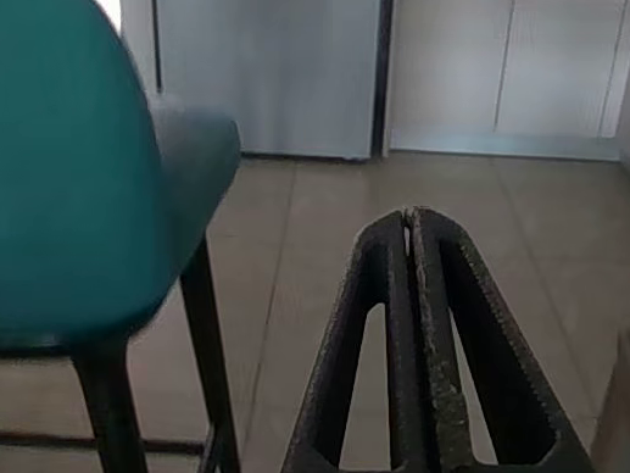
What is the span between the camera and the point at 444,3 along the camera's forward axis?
2204 mm

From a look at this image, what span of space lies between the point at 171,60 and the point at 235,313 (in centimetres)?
92.5

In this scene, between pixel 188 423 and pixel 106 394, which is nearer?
pixel 106 394

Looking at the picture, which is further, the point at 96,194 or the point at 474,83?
the point at 474,83

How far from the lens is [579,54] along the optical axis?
2245 millimetres

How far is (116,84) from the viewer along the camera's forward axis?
0.481 m

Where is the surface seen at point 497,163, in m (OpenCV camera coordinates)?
(0.560, -0.219, 2.364)

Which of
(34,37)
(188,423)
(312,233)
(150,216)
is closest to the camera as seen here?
(34,37)

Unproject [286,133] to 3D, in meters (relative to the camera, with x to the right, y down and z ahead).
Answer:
(-0.076, -0.299, 2.307)

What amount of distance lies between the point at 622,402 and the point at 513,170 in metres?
1.859

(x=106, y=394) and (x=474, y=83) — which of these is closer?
(x=106, y=394)

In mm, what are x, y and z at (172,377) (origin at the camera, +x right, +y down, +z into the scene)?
(-254, 255, 1420)

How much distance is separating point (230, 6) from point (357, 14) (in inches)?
13.52

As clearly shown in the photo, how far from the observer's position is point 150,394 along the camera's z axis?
4.514ft

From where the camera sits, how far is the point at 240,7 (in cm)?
214.4

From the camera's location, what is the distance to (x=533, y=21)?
2210mm

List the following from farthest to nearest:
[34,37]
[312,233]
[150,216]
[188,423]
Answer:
[312,233], [188,423], [150,216], [34,37]

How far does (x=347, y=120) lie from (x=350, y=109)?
0.034m

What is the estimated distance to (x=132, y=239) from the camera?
55.1cm

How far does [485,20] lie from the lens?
7.277 ft

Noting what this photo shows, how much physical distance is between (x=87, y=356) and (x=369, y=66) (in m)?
1.723

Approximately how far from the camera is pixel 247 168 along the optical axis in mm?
2286

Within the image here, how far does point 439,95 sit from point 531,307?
2.930 ft
